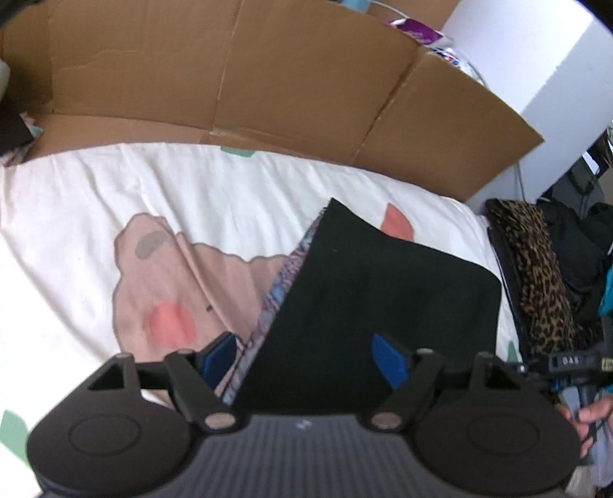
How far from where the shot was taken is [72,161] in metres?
0.227

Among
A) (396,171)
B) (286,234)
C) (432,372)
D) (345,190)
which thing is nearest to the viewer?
(432,372)

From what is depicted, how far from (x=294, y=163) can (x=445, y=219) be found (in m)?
0.223

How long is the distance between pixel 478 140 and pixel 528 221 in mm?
165

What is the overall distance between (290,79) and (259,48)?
62 mm

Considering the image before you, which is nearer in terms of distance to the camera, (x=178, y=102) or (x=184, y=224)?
(x=184, y=224)

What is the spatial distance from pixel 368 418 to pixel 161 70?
440mm

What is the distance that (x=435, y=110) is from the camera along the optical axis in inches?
12.63

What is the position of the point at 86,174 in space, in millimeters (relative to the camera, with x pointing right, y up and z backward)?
(-237, 104, -228)

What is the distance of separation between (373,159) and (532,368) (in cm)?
40.4

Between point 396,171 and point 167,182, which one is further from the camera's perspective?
point 396,171

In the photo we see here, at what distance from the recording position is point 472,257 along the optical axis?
34.3 cm

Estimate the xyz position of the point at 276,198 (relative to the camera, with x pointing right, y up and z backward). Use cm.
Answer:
(-3.1, 7.7, -30.1)

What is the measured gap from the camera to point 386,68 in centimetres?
28.6

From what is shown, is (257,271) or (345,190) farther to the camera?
(345,190)

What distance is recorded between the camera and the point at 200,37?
0.254 meters

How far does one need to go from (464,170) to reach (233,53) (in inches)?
15.31

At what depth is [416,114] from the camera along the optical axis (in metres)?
0.336

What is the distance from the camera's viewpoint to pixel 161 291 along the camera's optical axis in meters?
0.210

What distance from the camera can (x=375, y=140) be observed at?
0.387 m

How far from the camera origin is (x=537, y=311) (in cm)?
29.6

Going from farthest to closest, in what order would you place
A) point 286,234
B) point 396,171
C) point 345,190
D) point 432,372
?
1. point 396,171
2. point 345,190
3. point 286,234
4. point 432,372

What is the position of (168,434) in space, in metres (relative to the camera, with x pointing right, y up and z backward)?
(-0.030, -0.037, -0.050)
